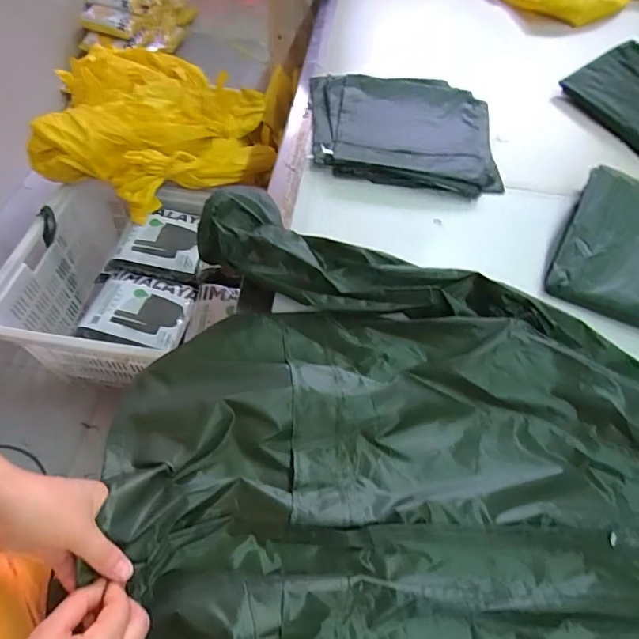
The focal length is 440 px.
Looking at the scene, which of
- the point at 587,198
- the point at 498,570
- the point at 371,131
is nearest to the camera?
the point at 498,570

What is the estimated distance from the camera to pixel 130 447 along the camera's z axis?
0.458 meters

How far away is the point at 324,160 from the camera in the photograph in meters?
0.764

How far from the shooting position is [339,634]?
389mm

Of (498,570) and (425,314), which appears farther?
(425,314)

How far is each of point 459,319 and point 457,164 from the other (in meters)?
0.361

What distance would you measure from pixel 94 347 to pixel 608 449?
994 mm

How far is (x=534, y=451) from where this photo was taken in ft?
1.639

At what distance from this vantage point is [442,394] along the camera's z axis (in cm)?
53.0

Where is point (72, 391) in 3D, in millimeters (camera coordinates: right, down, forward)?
(-733, 215, 1305)

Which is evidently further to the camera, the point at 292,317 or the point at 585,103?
the point at 585,103

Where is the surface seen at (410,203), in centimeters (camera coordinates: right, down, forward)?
(15.1, -19.3, 73.3)

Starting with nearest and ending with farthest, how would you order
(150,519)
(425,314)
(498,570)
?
(150,519)
(498,570)
(425,314)

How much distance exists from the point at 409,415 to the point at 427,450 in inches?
1.67

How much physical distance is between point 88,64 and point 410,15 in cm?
98.6

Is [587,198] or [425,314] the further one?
[587,198]

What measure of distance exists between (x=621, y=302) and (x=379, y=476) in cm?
43.8

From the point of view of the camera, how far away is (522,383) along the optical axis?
0.522 metres

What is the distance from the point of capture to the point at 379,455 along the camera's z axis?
1.591ft

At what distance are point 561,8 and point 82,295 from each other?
1.640m

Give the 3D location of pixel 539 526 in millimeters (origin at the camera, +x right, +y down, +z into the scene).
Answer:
(218, 205, 436)

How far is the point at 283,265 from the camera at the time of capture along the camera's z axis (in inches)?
22.31

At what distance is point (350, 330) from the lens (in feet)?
1.851
